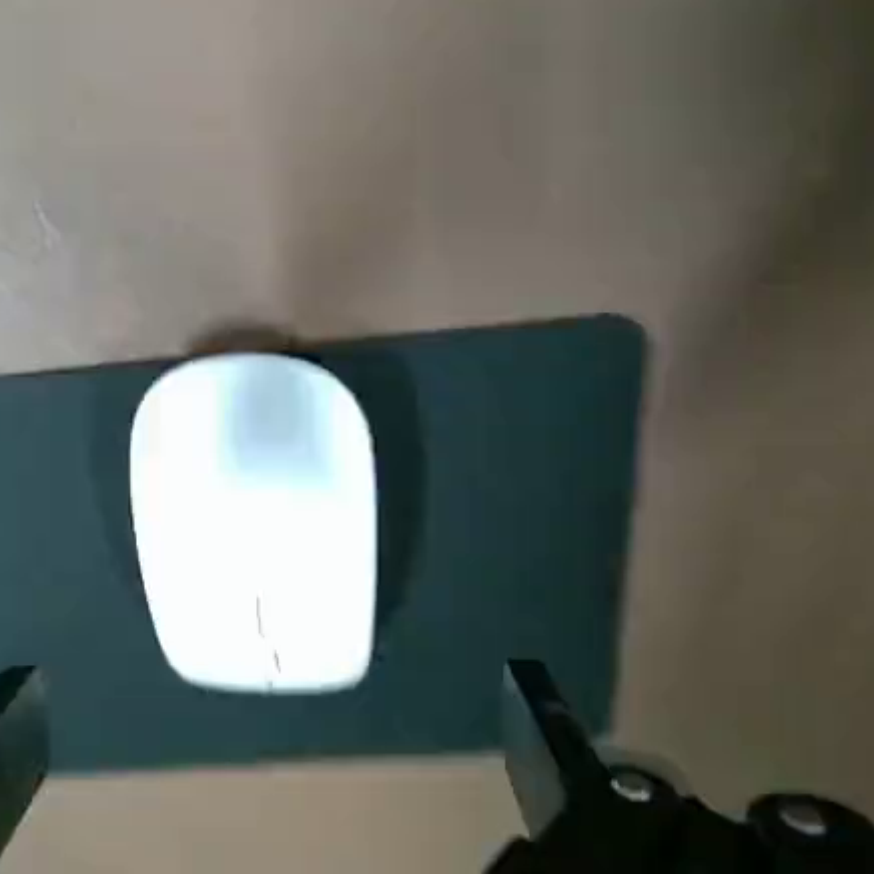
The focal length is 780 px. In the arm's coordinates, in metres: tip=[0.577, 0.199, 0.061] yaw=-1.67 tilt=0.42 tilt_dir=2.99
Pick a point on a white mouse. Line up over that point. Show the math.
White mouse: at (251, 452)
Spot straight below the gripper: (292, 535)
Offset right in the picture ≈ -0.008 m
Offset up in the picture ≈ 0.024 m
Picture right, in the arm's axes = (cos(yaw), sin(yaw)) = (cos(-1.67), sin(-1.67)) = (-0.099, -0.995)
Picture up, in the arm's axes = (-sin(yaw), cos(yaw)) = (0.995, -0.099)
Move = offset right × picture right + offset up × picture up = -0.008 × (-0.099, -0.995) + 0.024 × (0.995, -0.099) = (0.025, 0.006) m
Goal = tip + move = (0.577, 0.199) + (0.025, 0.006) = (0.602, 0.205) m
Distance to move = √(0.025² + 0.006²) = 0.026 m
Lined up before moving (within 0.02 m)? 0.026 ≥ 0.02, so no
